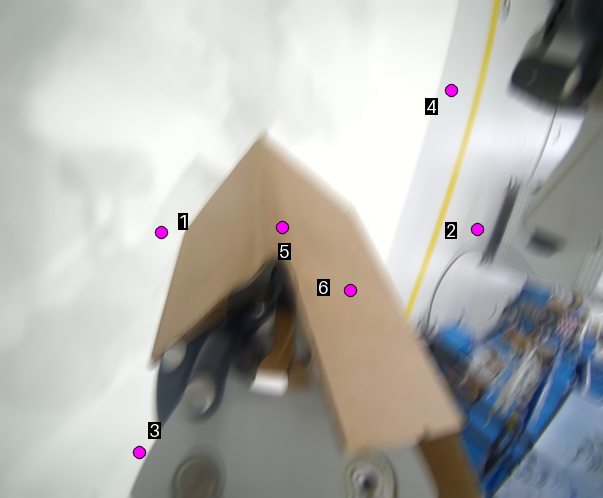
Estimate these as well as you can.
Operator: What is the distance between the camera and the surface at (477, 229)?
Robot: 215.9 centimetres
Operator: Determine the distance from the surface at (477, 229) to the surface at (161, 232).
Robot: 281.1 centimetres
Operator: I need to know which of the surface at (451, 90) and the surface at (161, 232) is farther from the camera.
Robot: the surface at (451, 90)
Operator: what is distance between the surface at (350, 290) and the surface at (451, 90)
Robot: 190.8 centimetres
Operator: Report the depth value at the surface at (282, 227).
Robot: 7.0 centimetres
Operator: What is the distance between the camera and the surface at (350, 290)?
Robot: 7.5 centimetres
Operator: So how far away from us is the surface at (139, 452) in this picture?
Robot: 30.8 centimetres
